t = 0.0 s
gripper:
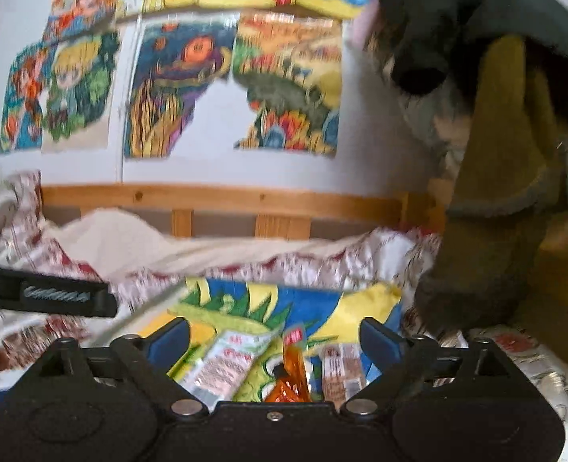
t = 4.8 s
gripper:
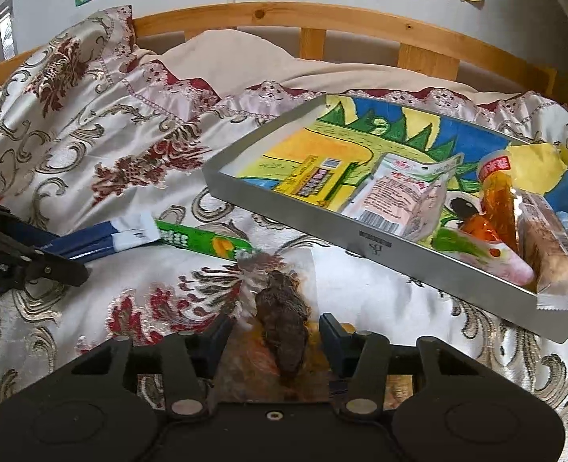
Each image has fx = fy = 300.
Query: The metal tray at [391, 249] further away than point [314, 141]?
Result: No
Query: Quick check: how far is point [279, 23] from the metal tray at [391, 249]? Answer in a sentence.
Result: As the crow flies, point [279, 23] to the metal tray at [391, 249] is 51.4 centimeters.
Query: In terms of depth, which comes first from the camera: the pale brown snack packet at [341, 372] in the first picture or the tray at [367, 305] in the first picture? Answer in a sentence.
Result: The pale brown snack packet at [341, 372] in the first picture and the tray at [367, 305] in the first picture differ in depth, and the closer of them is the pale brown snack packet.
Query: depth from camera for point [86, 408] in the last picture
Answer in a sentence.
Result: The estimated depth of point [86, 408] in the last picture from the camera is 4.4 centimeters.
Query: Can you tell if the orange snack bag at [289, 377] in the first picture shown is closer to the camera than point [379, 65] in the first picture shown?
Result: Yes
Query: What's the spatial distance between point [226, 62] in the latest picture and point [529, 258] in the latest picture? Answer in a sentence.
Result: The straight-line distance between point [226, 62] in the latest picture and point [529, 258] in the latest picture is 52.6 centimeters.
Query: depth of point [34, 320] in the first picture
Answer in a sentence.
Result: Point [34, 320] in the first picture lies at roughly 33.5 centimeters from the camera.
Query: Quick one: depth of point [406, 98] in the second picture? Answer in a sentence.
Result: Point [406, 98] in the second picture lies at roughly 39.6 centimeters from the camera.
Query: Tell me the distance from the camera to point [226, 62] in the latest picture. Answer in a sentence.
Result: Measured from the camera, point [226, 62] in the latest picture is 47.1 centimeters away.
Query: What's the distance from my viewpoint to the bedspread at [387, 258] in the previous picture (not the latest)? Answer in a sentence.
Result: Measured from the camera, the bedspread at [387, 258] in the previous picture (not the latest) is 46.1 centimeters away.
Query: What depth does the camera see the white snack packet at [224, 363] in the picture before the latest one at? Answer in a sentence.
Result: The camera sees the white snack packet at [224, 363] in the picture before the latest one at a depth of 30.6 centimeters.
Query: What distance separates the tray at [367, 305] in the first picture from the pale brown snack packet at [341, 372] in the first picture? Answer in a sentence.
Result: The Euclidean distance from the tray at [367, 305] in the first picture to the pale brown snack packet at [341, 372] in the first picture measures 15.6 centimeters.
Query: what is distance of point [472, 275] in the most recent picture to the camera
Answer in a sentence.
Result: The camera is separated from point [472, 275] in the most recent picture by 15.7 centimeters.
